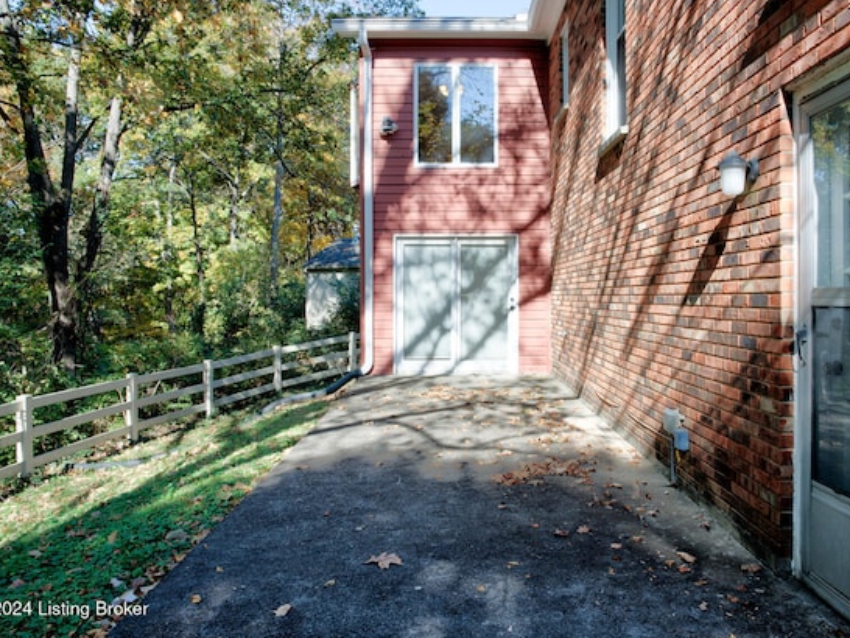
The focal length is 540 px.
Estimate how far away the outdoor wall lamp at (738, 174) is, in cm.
283.8
